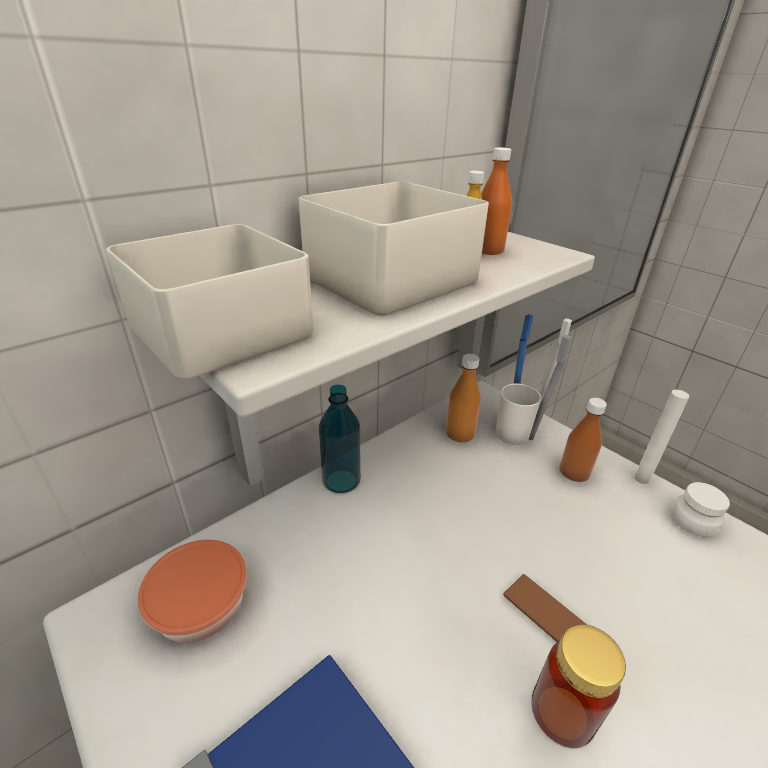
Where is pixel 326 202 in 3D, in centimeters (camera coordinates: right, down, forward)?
(-8.6, -27.2, 70.3)

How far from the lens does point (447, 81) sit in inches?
31.58

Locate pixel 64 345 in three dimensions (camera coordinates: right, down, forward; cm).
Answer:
(-40.0, -4.8, 58.7)

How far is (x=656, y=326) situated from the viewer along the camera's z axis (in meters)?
1.904

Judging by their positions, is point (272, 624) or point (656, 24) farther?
point (656, 24)

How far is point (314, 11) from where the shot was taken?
2.009ft

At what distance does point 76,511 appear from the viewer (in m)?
0.694

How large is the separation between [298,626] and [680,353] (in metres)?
1.854

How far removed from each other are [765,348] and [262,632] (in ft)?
6.168

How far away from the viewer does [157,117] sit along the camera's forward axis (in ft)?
1.800

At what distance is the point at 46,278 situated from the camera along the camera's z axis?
0.545 metres

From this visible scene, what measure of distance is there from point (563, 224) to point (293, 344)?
0.883m

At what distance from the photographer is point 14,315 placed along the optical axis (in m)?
0.540

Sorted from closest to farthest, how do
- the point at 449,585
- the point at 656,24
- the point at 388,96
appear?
the point at 449,585, the point at 388,96, the point at 656,24

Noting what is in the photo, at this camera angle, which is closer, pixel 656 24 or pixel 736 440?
pixel 656 24

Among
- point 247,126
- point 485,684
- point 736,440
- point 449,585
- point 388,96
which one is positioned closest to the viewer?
point 485,684

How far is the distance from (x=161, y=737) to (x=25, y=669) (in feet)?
1.364

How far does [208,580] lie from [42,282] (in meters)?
0.419

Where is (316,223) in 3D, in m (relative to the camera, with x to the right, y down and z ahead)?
(-0.093, -0.222, 0.650)

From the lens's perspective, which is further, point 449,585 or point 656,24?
point 656,24

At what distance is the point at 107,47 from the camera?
49.3cm

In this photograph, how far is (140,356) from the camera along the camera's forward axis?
0.657 m

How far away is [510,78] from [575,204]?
370 millimetres
